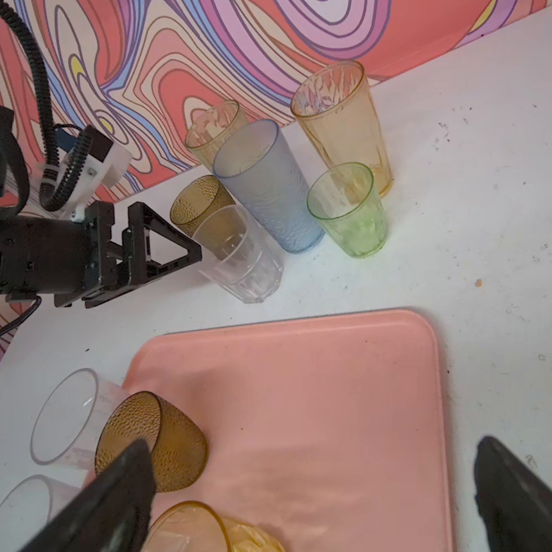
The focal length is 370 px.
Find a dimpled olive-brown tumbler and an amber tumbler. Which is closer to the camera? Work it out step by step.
Dimpled olive-brown tumbler: at (146, 417), depth ≈ 32.4 cm
Amber tumbler: at (345, 110), depth ≈ 35.7 cm
Comparison: 32.4 < 35.7
Closer: dimpled olive-brown tumbler
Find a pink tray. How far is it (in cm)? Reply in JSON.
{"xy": [312, 400], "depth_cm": 34.7}
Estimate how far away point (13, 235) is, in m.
0.268
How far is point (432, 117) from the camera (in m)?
0.497
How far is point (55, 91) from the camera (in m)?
0.688
